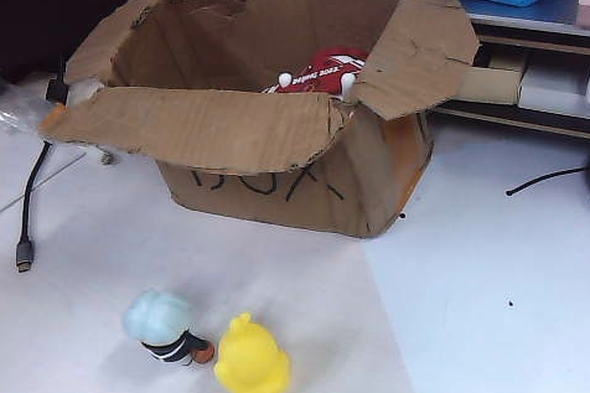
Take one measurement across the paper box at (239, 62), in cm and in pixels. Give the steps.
True span ~ 26.5 cm
Endpoints: (118, 10), (430, 146)
Span in pixels = sqrt((430 - 118)**2 + (146 - 10)**2) = 340 px
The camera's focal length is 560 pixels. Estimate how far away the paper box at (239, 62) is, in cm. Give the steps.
Distance = focal length * true span / span in pixels = 560 * 26.5 / 340 = 43.6 cm
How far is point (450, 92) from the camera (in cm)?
32.5
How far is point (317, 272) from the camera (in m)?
0.422
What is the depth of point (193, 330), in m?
0.400
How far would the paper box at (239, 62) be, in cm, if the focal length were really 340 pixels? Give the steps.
Distance = focal length * true span / span in pixels = 340 * 26.5 / 340 = 26.5 cm
